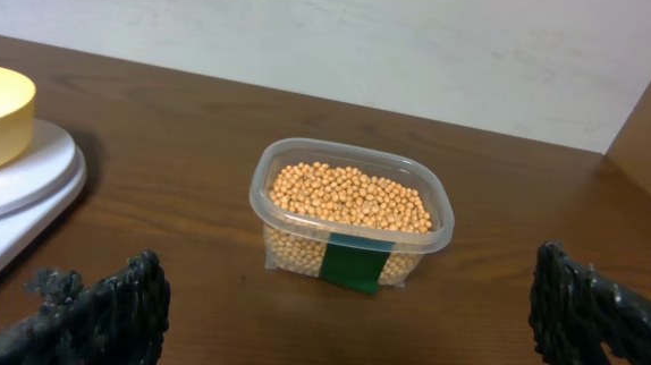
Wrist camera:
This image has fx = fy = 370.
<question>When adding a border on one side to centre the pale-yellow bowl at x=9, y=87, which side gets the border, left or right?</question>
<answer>Left.</answer>
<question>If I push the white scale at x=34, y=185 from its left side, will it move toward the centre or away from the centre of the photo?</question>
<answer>Toward the centre.</answer>
